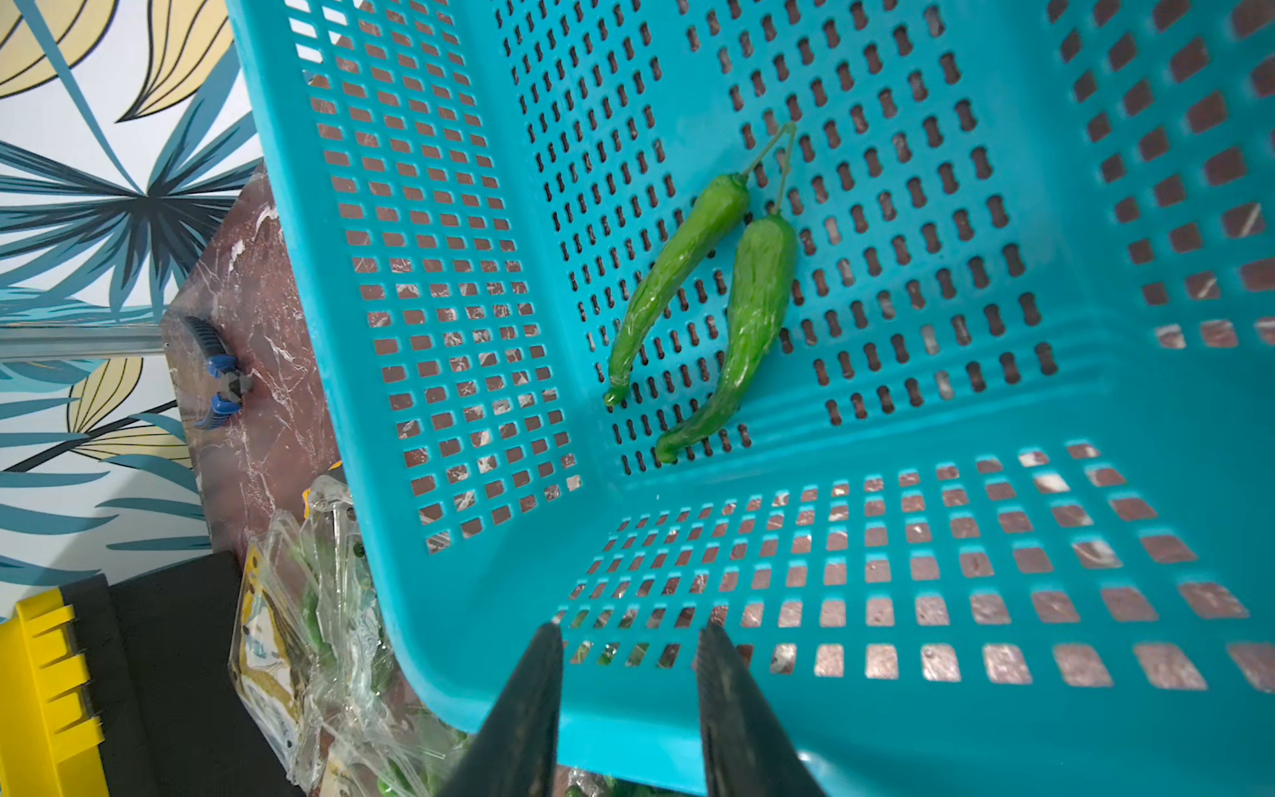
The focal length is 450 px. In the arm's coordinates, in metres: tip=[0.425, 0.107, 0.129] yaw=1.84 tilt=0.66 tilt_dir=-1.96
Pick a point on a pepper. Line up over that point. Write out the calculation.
Pepper: at (719, 208)
Spot straight below the gripper: (745, 525)
Gap right in the image ≈ -0.016 m
Gap up in the image ≈ 0.109 m
Image right, in the arm's axes = (cos(yaw), sin(yaw)) = (cos(1.84), sin(1.84)) = (-0.266, 0.964)
Image up, in the arm's axes = (-sin(yaw), cos(yaw)) = (-0.964, -0.266)
Move = gap right * image right + gap up * image up = -0.016 * (-0.266, 0.964) + 0.109 * (-0.964, -0.266) = (-0.101, -0.044) m
New position = tip + move = (0.425, 0.107) + (-0.101, -0.044) = (0.324, 0.063) m
Distance to move = sqrt((-0.101)^2 + (-0.044)^2) = 0.110 m
Lined up before the move (within 0.02 m)? 0.110 >= 0.02, so no
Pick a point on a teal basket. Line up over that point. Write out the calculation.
Teal basket: at (967, 529)
Spot straight below the gripper: (745, 525)
Gap right in the image ≈ 0.064 m
Gap up in the image ≈ 0.013 m
Image right, in the arm's axes = (cos(yaw), sin(yaw)) = (cos(1.84), sin(1.84)) = (-0.266, 0.964)
Image up, in the arm's axes = (-sin(yaw), cos(yaw)) = (-0.964, -0.266)
Move = gap right * image right + gap up * image up = 0.064 * (-0.266, 0.964) + 0.013 * (-0.964, -0.266) = (-0.030, 0.058) m
New position = tip + move = (0.425, 0.107) + (-0.030, 0.058) = (0.395, 0.165) m
Distance to move = sqrt((-0.030)^2 + 0.058^2) = 0.065 m
Lined up before the move (within 0.02 m)? 0.065 >= 0.02, so no
